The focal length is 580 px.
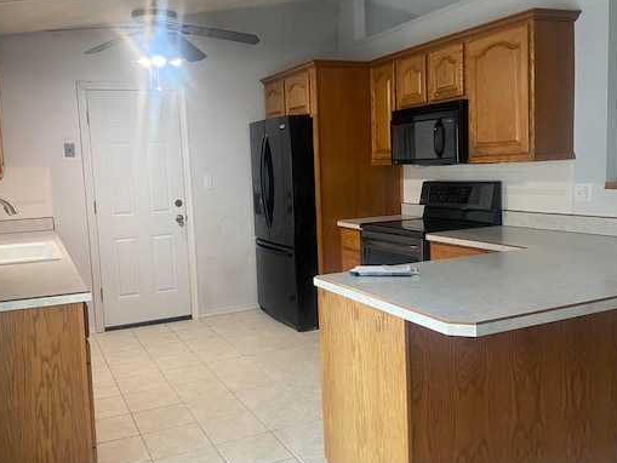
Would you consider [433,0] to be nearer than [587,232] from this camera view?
No

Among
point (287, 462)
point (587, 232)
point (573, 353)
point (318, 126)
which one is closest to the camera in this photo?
point (573, 353)

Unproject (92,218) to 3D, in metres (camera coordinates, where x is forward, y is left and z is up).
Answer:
(4.58, 1.71, 0.10)

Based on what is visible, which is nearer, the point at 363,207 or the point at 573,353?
the point at 573,353

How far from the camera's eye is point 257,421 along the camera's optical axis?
2.96m

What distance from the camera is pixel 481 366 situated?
1.90 metres

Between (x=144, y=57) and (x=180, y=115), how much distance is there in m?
0.73

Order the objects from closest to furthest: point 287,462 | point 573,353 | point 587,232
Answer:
point 573,353 < point 287,462 < point 587,232

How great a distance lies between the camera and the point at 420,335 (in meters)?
1.76

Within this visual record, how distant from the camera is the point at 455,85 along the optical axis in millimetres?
3580

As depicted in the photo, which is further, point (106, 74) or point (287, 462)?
point (106, 74)

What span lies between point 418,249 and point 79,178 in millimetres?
2668

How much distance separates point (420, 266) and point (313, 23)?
11.4 ft

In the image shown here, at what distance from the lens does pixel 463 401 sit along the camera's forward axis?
1.87m

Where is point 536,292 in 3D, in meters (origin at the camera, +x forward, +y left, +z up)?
(1.84, -0.71, -0.19)

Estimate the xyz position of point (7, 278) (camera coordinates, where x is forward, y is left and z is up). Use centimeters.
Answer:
(248, 129, -20)

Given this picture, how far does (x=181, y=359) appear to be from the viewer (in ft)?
13.1

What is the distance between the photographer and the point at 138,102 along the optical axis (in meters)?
4.68

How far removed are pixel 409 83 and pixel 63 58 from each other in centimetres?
259

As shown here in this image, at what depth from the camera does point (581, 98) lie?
3211mm

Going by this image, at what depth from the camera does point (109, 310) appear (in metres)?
4.73

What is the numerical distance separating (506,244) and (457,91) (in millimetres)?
1081

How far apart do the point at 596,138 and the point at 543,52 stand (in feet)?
1.78
